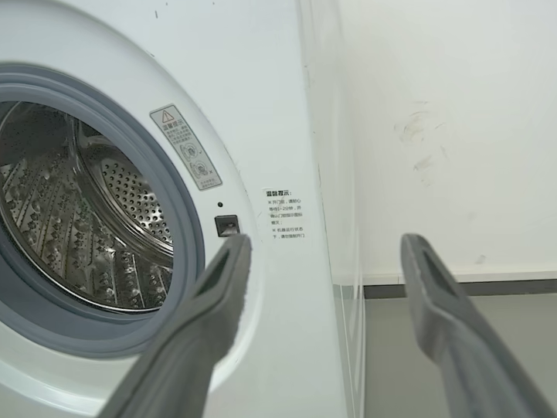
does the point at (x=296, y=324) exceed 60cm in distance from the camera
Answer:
Nope
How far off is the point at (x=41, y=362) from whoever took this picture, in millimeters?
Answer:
The point at (x=41, y=362) sits about 533mm away.
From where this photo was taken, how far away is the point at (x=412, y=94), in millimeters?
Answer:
861mm, roughly.
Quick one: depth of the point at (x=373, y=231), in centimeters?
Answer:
Maybe 99.1cm.
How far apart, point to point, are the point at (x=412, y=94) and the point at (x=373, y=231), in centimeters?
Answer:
The distance is about 35.2cm.
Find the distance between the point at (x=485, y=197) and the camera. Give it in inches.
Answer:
Approximately 34.9in.
